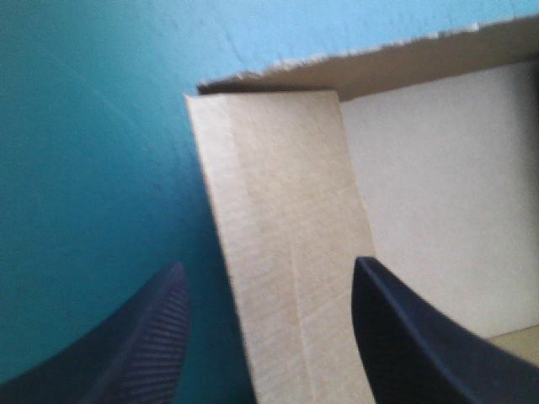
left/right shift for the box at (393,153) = right: 8.6 cm
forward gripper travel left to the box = 16.9 cm
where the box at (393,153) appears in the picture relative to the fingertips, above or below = above
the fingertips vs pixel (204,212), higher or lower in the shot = lower
